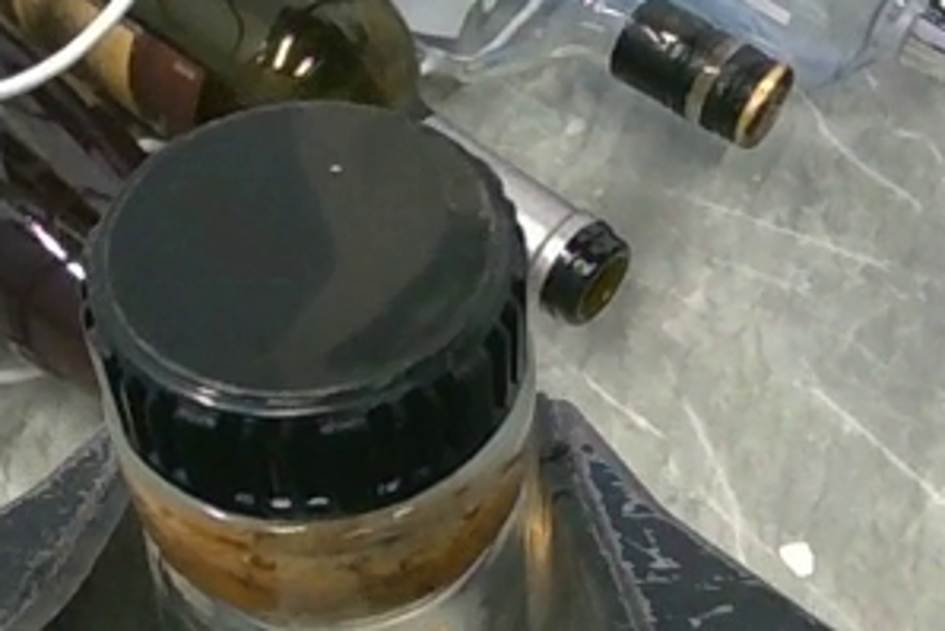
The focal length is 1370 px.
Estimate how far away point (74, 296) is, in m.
0.336
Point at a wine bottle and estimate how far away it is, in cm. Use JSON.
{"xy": [17, 166], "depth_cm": 34.9}
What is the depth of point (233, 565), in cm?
9.2
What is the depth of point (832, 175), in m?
0.468
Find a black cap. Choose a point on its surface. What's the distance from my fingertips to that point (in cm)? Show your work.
Where the fingertips would meet: at (374, 423), depth ≈ 14.9 cm
Black cap: at (309, 255), depth ≈ 8.7 cm
Forward = object depth - fingertip depth = 8.7 - 14.9 = -6.2 cm
Right of the fingertips ≈ -0.2 cm
Down from the fingertips ≈ -1.8 cm
Distance = √(forward² + right² + down²) = √((-6.2)² + (-0.2)² + (-1.8)²) = 6.5 cm
